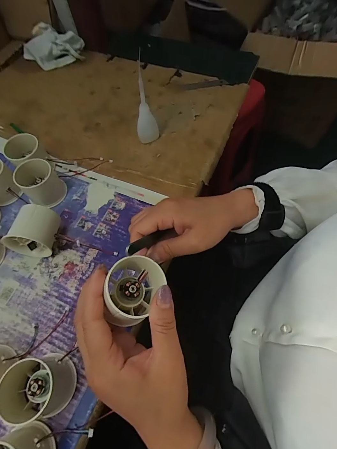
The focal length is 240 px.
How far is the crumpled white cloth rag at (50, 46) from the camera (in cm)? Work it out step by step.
Endpoints: (23, 46), (84, 46)
Actual span ≈ 13.1 cm
Span in pixels = 84 - 23 = 61 px
Depth = focal length * actual span / span in pixels = 240 * 13.1 / 61 = 51.5 cm
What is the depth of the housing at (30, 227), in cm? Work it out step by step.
Endpoints: (1, 238), (52, 253)
Actual span ≈ 6.8 cm
Span in pixels = sqrt((52 - 1)^2 + (253 - 238)^2) = 53 px
Depth = focal length * actual span / span in pixels = 240 * 6.8 / 53 = 30.8 cm
